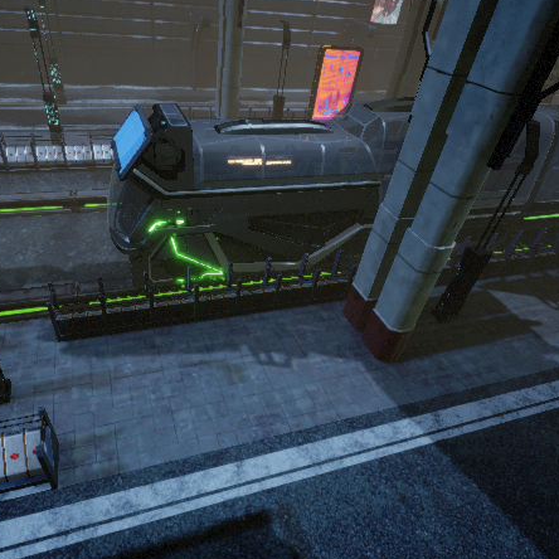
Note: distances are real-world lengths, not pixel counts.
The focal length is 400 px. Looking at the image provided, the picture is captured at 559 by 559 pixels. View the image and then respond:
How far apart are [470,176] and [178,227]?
271 inches

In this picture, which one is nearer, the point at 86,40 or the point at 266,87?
the point at 86,40

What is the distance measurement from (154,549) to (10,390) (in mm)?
4873

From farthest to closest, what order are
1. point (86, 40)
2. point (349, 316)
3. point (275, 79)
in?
point (275, 79) > point (86, 40) > point (349, 316)

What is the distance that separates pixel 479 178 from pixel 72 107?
2483cm

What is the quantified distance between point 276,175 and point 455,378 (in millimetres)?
8098

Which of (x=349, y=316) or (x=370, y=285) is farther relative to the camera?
(x=349, y=316)

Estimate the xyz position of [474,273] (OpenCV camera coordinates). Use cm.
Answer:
(532, -9, 1180)

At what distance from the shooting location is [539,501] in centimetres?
853

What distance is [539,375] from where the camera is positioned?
1162 centimetres

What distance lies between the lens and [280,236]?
12.6m

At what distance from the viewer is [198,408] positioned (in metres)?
8.96

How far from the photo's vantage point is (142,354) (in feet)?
32.7

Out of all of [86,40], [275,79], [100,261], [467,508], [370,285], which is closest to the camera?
[467,508]

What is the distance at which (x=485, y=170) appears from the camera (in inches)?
319

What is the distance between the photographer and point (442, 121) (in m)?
8.61

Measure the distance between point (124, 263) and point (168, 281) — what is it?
11.1ft

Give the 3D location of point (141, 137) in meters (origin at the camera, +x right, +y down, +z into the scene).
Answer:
(-3.36, -3.36, 9.73)

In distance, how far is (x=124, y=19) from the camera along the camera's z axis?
27.6m

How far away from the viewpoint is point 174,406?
29.2ft

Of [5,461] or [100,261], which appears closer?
[5,461]

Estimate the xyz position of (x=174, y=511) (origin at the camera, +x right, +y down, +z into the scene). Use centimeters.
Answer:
(-199, 438, 706)

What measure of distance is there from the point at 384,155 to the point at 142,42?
2284 centimetres
